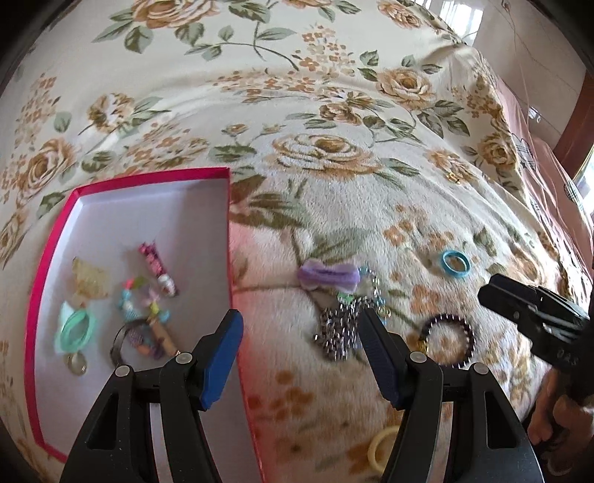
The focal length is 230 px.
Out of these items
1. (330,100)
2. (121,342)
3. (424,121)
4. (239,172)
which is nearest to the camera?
(121,342)

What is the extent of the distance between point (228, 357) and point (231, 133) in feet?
1.006

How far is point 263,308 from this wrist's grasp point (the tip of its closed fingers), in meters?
0.050

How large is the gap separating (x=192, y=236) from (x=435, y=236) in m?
0.261

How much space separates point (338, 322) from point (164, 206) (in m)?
0.206

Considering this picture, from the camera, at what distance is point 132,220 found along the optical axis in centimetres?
19.0

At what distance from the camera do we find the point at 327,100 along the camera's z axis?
1.260ft

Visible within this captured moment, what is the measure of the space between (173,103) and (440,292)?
503mm

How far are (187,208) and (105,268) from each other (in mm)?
105

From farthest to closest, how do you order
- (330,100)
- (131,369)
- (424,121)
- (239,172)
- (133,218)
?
1. (424,121)
2. (330,100)
3. (239,172)
4. (133,218)
5. (131,369)

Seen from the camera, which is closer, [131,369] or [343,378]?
[131,369]

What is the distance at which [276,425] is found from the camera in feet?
0.396

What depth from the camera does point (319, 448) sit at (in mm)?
112

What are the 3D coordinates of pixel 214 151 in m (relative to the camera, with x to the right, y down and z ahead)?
(-0.114, -0.137, 0.265)

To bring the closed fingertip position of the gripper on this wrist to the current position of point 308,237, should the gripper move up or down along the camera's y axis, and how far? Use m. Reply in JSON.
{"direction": "up", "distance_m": 0.051}

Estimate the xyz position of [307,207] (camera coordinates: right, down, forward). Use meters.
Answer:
(0.007, -0.049, 0.234)

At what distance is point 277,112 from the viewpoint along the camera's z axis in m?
0.336

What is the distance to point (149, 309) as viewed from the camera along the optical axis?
14.7 centimetres

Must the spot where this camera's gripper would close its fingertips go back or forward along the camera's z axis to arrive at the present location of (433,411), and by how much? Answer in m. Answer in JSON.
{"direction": "back", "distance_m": 0.086}

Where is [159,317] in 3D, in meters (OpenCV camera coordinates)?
(-0.107, 0.047, 0.144)

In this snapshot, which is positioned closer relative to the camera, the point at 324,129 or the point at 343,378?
the point at 343,378

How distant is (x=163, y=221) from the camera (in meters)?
0.197

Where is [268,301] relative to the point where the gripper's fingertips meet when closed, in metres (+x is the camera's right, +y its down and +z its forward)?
(-0.025, 0.002, 0.044)

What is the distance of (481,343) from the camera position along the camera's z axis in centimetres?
16.1

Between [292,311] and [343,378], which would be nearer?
[343,378]

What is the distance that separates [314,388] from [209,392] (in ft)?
0.313

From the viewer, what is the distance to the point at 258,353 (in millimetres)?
149
